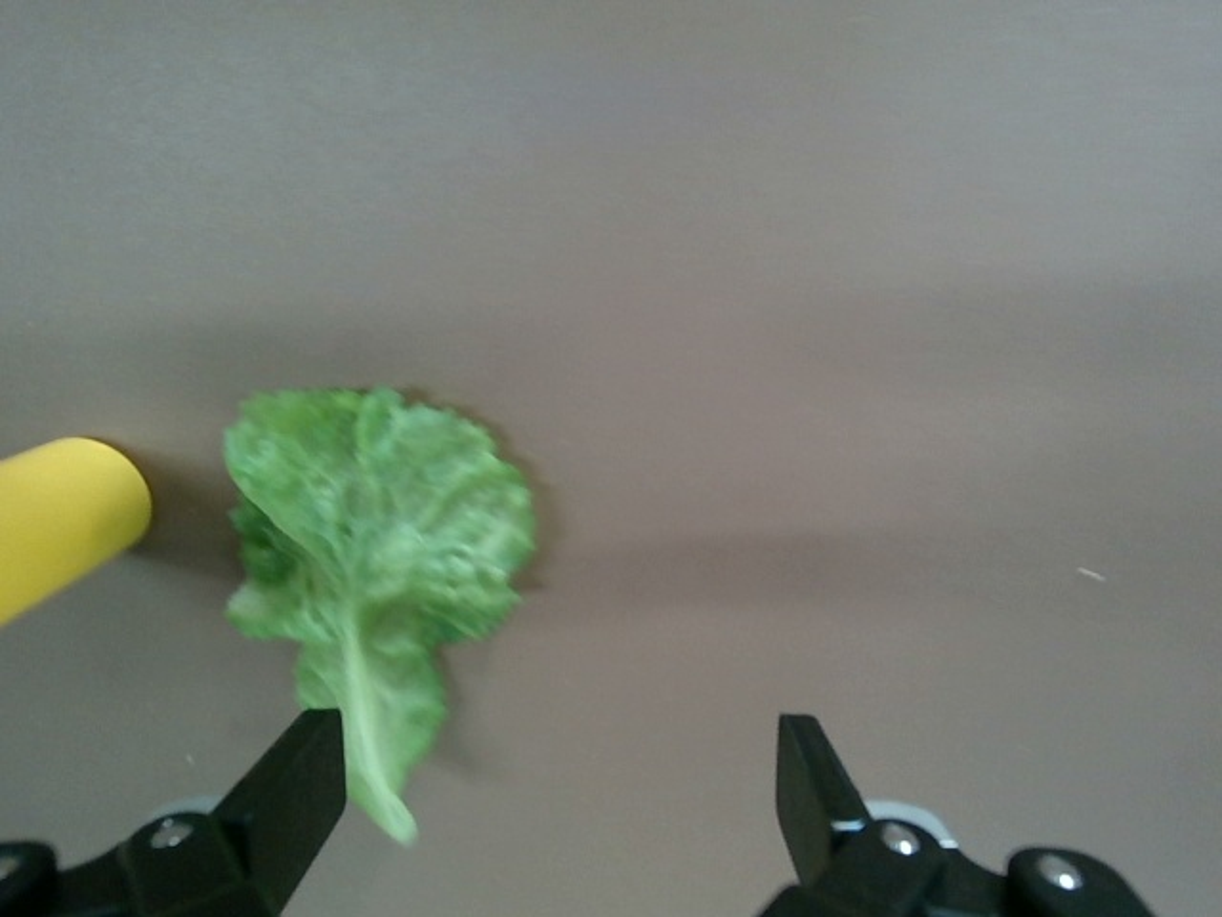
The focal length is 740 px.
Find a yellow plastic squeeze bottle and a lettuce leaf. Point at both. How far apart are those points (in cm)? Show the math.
Yellow plastic squeeze bottle: at (73, 497), depth ≈ 25.3 cm
Lettuce leaf: at (384, 520), depth ≈ 26.5 cm
Difference across the image ≈ 10.5 cm
Depth difference = 26.5 - 25.3 = 1.2 cm
Distance = √(difference across the image² + depth difference²) = √(10.5² + 1.2²) = 10.6 cm
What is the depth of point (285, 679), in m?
0.313
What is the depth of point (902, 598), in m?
0.278
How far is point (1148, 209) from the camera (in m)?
0.227
